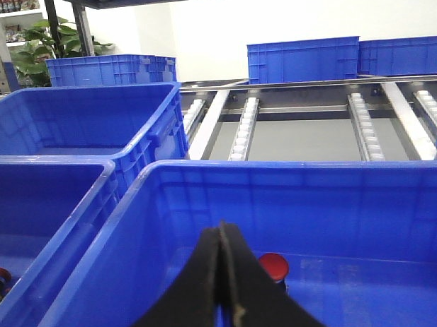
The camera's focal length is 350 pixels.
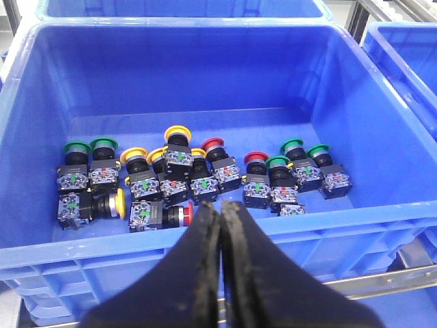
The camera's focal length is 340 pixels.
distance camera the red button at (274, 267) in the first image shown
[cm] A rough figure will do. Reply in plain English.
The camera's distance to the red button at (274, 267) in the first image shown comes out to 41 centimeters.
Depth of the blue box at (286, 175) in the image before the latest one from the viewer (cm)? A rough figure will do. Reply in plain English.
The camera sees the blue box at (286, 175) in the image before the latest one at a depth of 44 centimeters.
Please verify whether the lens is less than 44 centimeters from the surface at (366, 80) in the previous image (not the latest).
no
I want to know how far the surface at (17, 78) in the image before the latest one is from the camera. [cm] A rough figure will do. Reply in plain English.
Looking through the camera, the surface at (17, 78) in the image before the latest one is about 144 centimeters away.
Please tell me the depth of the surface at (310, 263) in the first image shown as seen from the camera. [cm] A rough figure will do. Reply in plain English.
The camera's distance to the surface at (310, 263) in the first image shown comes out to 50 centimeters.
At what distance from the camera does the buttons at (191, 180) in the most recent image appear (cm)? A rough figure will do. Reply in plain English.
The buttons at (191, 180) in the most recent image has a depth from the camera of 45 centimeters.
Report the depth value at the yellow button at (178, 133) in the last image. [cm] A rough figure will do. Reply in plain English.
The camera sees the yellow button at (178, 133) in the last image at a depth of 47 centimeters.
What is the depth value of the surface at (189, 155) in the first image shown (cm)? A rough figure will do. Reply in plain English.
From where the picture was taken, the surface at (189, 155) in the first image shown is about 78 centimeters away.
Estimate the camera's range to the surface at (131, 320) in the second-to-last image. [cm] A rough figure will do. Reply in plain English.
The distance from the camera to the surface at (131, 320) in the second-to-last image is 41 centimeters.
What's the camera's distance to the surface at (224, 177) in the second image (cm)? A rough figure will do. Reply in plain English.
In camera coordinates, the surface at (224, 177) in the second image has a depth of 46 centimeters.
